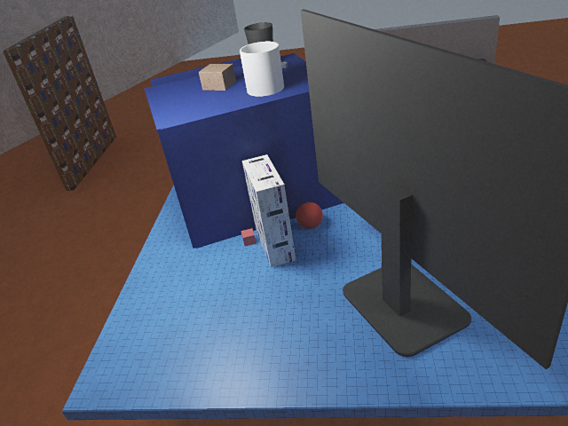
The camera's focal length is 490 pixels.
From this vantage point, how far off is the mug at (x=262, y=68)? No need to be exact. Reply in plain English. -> In camera coordinates, the mug at (x=262, y=68) has a depth of 43 inches.
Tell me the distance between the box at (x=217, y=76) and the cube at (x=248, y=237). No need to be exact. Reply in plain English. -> The box at (x=217, y=76) and the cube at (x=248, y=237) sit about 15 inches from each other.
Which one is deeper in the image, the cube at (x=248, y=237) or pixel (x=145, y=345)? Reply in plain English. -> Of the two, pixel (x=145, y=345) and the cube at (x=248, y=237), the farther is the cube at (x=248, y=237).
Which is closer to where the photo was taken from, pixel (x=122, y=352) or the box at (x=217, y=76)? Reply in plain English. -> Looking at pixel (x=122, y=352) and the box at (x=217, y=76), the camera sits closer to pixel (x=122, y=352).
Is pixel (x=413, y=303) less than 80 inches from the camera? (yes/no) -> yes
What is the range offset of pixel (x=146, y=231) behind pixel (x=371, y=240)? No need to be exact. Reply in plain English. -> Pixel (x=146, y=231) is farther from the camera than pixel (x=371, y=240) by 68 inches.
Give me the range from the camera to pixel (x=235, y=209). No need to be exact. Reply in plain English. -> Along the camera's viewing axis, pixel (x=235, y=209) is 47 inches out.
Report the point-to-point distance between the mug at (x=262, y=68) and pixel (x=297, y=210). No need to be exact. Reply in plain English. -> distance from the mug at (x=262, y=68) to pixel (x=297, y=210) is roughly 14 inches
